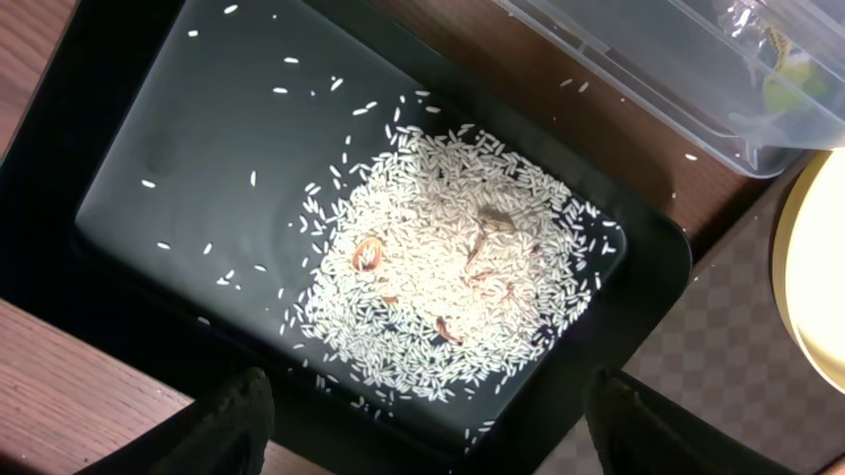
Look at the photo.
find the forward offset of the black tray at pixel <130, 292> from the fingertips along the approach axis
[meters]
0.113 meters
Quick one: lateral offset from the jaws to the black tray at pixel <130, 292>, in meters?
left 0.152 meters
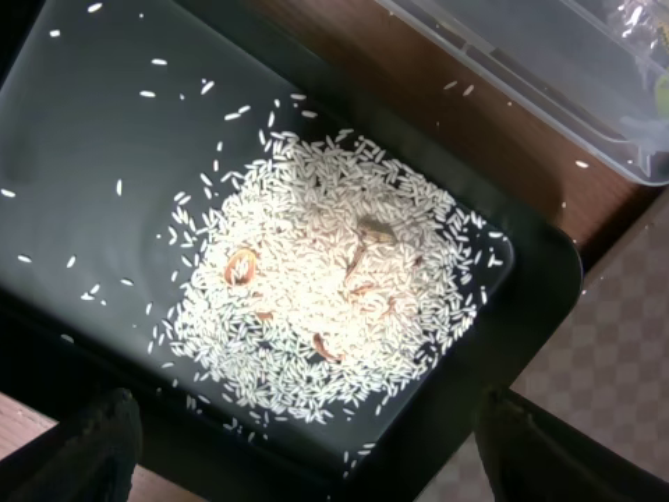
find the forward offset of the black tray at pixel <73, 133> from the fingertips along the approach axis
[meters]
0.137 meters
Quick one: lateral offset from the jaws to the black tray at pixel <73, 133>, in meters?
left 0.105 meters
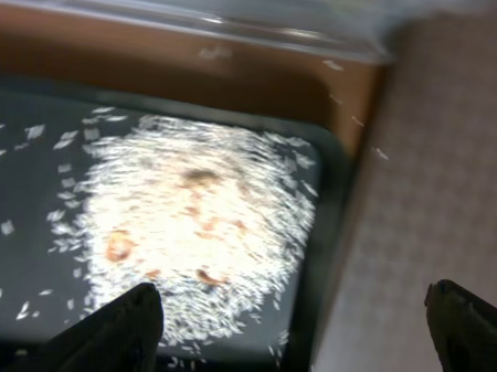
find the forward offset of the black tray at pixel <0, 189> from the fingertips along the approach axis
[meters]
0.116 meters
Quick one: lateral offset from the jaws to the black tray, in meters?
left 0.174 meters
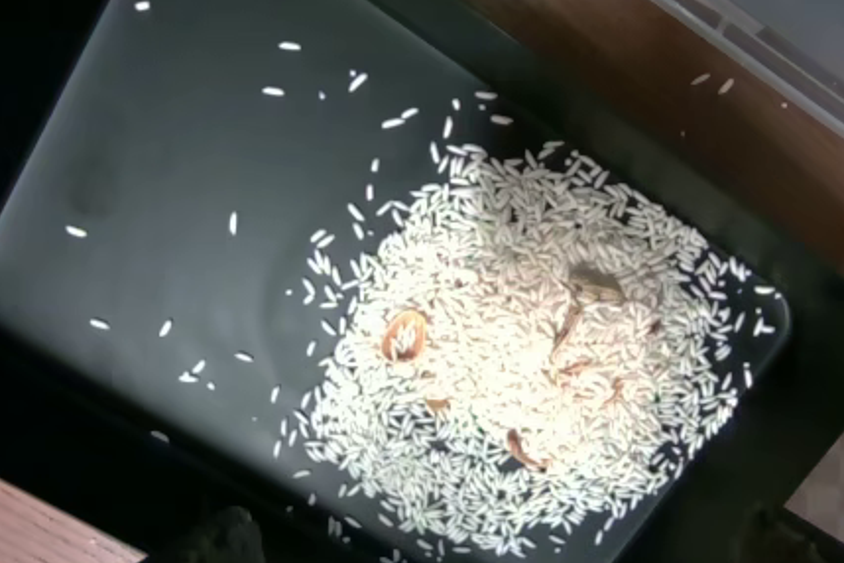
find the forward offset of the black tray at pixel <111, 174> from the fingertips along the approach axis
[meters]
0.134 meters
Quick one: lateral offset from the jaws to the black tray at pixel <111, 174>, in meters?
left 0.124 meters
